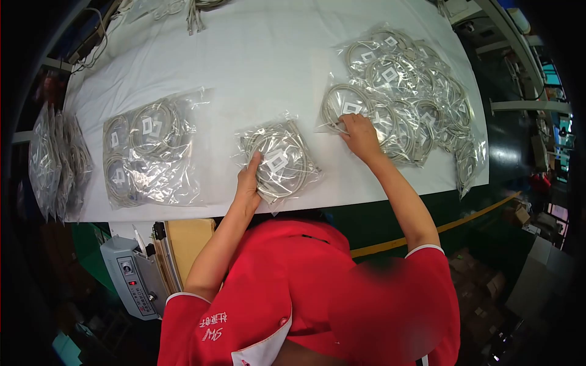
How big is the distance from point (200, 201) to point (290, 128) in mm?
259

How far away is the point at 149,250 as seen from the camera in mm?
388

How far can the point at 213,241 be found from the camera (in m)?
0.326

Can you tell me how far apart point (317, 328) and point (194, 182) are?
0.372 metres

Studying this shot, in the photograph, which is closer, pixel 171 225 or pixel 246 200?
pixel 246 200

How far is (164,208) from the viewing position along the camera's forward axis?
422mm

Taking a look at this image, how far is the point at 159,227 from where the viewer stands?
1.467 feet

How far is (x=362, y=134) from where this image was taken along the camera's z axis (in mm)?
366

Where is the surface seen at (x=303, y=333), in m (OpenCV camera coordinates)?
(0.008, 0.136, 0.141)

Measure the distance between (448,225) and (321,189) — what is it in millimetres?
1316

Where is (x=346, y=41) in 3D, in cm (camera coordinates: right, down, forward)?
(14.5, -42.1, 38.7)

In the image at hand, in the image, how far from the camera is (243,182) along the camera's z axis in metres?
0.376

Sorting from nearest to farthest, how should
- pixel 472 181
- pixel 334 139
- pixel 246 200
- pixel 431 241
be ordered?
pixel 431 241 → pixel 246 200 → pixel 334 139 → pixel 472 181

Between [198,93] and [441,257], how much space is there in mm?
593

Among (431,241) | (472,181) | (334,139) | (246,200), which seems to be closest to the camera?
(431,241)

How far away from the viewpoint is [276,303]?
0.167 metres

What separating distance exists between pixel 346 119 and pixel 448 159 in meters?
0.470

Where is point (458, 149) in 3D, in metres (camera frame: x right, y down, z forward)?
(0.584, -0.151, 0.470)

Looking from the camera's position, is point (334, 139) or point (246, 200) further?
point (334, 139)

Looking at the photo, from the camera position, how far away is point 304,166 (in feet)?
1.320

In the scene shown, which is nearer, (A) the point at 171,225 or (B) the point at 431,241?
(B) the point at 431,241

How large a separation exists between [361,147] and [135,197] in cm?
58.2

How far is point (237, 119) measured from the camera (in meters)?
0.419
